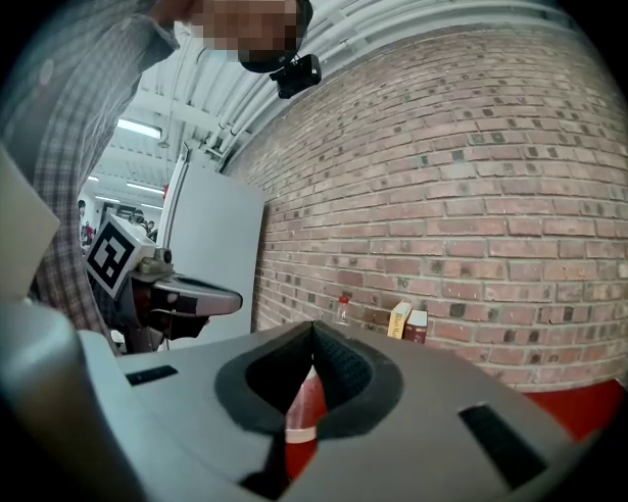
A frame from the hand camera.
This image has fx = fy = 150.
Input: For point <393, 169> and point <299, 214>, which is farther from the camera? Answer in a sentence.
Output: Point <299, 214> lies farther out.
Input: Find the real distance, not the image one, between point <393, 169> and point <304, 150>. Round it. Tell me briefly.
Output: Straight line: 0.59 meters.
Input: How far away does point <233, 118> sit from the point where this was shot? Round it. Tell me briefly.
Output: Roughly 1.29 meters from the viewpoint.
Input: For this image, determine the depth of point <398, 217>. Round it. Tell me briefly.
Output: Approximately 0.46 meters.
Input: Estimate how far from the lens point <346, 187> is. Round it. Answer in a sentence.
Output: I'd say 0.61 meters.
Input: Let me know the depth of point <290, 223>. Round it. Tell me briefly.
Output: Depth: 0.83 meters.
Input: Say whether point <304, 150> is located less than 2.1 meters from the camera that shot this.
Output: Yes.
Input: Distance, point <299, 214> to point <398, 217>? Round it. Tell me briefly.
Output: Just about 0.49 meters.
